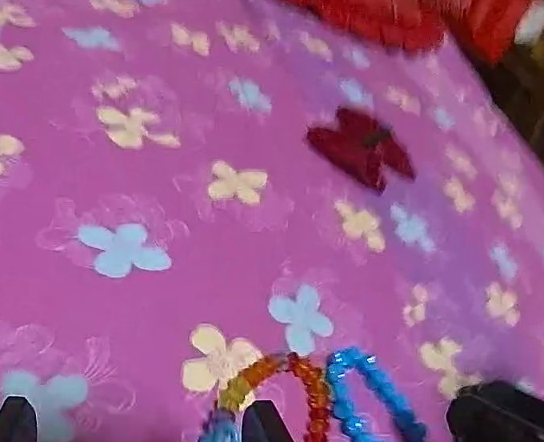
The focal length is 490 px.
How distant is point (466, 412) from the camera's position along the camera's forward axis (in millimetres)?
194

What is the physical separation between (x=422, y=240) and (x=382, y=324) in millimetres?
103

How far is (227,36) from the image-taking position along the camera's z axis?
1.471ft

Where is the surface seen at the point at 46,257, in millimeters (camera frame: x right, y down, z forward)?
(-101, 15, 205)

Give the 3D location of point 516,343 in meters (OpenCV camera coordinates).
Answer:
(0.191, 0.082, 0.335)

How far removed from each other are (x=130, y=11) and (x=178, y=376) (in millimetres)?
349

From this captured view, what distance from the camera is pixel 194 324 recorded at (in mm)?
218

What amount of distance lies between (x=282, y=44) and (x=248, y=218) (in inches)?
10.97

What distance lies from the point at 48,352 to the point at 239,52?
33.6cm

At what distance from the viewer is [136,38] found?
14.92 inches

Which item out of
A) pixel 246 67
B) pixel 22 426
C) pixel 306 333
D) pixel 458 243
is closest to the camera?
pixel 22 426

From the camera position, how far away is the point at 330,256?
0.964ft

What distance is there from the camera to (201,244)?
253 millimetres

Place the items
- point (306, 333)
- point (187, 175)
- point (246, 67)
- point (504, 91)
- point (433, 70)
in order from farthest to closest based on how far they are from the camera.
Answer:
point (504, 91) > point (433, 70) > point (246, 67) > point (187, 175) > point (306, 333)

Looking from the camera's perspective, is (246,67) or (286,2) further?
(286,2)

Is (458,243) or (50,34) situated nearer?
(50,34)

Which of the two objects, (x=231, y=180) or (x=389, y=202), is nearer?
(x=231, y=180)

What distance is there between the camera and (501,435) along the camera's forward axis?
17.7 centimetres

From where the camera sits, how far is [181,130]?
313 millimetres

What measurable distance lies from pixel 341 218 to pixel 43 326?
0.668ft

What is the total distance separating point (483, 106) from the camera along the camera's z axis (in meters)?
0.688

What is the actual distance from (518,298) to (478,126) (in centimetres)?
31.0

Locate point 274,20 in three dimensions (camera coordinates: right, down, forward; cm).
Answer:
(1.3, -22.9, 53.7)
